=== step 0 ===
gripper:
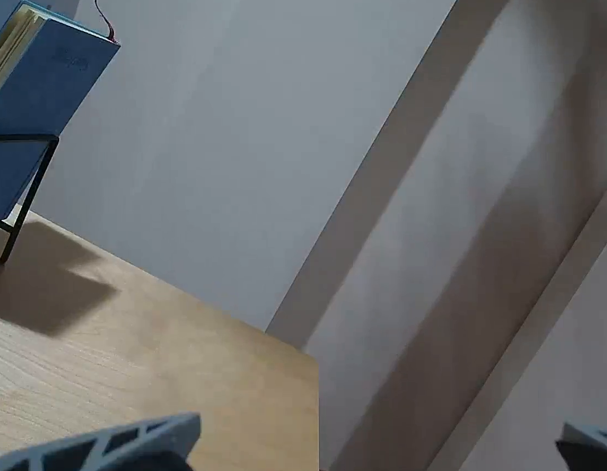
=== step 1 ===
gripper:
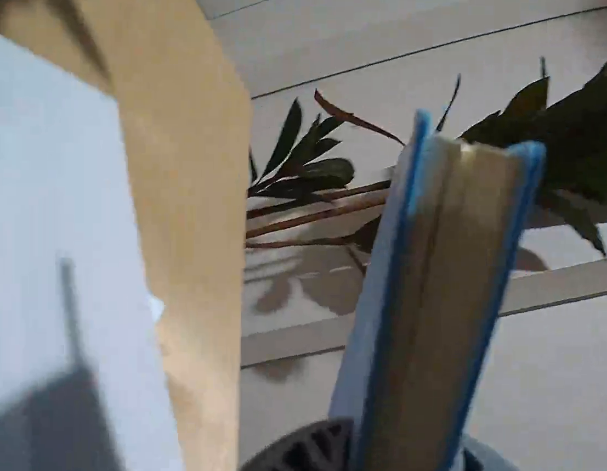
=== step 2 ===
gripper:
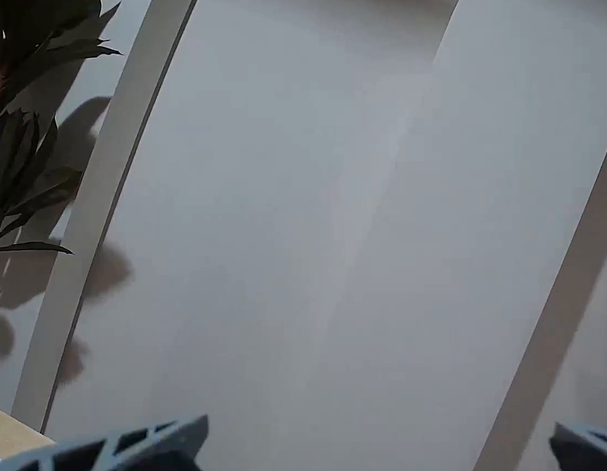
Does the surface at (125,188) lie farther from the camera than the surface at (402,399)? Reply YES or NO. YES
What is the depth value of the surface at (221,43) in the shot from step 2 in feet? 5.5 feet
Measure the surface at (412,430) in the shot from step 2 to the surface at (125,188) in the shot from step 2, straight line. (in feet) 3.7 feet
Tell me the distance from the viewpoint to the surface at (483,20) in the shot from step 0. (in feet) 5.3 feet
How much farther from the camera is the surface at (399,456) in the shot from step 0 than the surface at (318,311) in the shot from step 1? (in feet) 1.2 feet
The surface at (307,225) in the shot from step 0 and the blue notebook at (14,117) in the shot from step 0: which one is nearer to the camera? the blue notebook at (14,117) in the shot from step 0
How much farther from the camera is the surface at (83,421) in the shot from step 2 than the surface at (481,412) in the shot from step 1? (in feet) 1.3 feet
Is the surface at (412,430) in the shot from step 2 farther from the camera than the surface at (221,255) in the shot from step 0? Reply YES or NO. NO
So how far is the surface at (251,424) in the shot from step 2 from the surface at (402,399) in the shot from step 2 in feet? 1.7 feet
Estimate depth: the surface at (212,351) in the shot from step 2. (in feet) 5.4 feet
